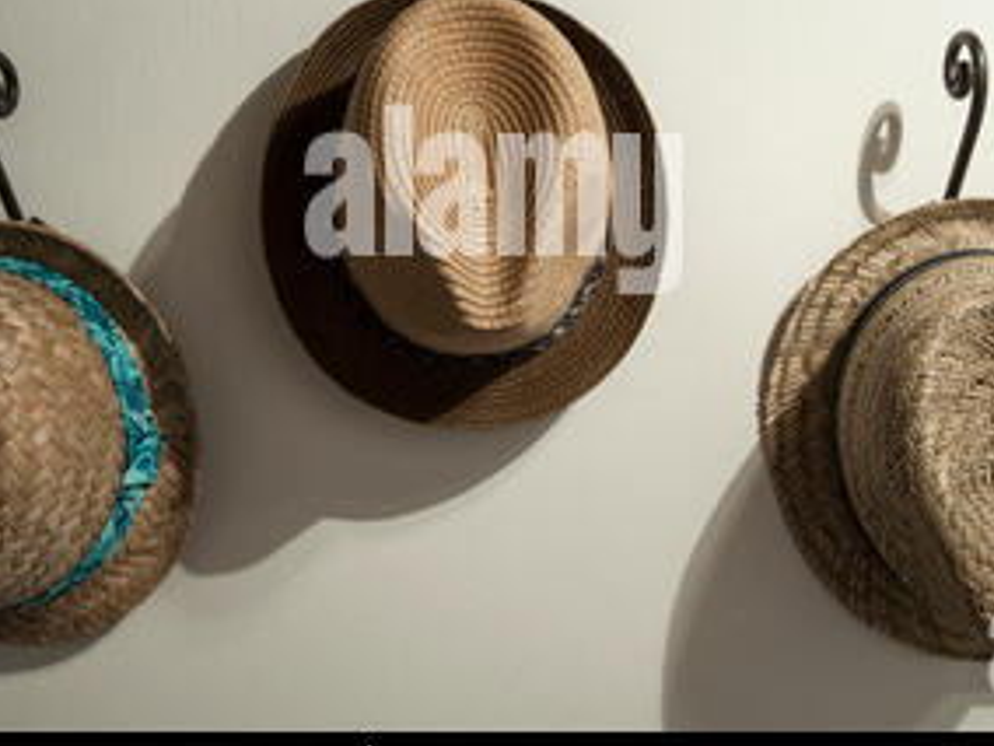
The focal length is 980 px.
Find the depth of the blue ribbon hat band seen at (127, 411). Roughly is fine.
57 cm from the camera.

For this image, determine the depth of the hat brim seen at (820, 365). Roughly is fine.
Maybe 61 cm.

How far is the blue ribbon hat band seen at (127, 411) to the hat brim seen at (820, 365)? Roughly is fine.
Around 42 cm.

